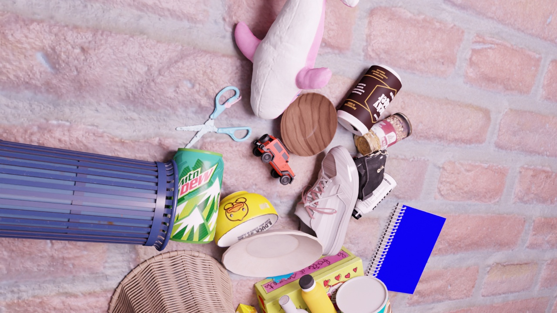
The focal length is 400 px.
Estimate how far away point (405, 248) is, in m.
0.943
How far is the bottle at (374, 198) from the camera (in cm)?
85.3
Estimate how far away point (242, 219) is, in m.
0.670
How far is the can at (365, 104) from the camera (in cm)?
76.5
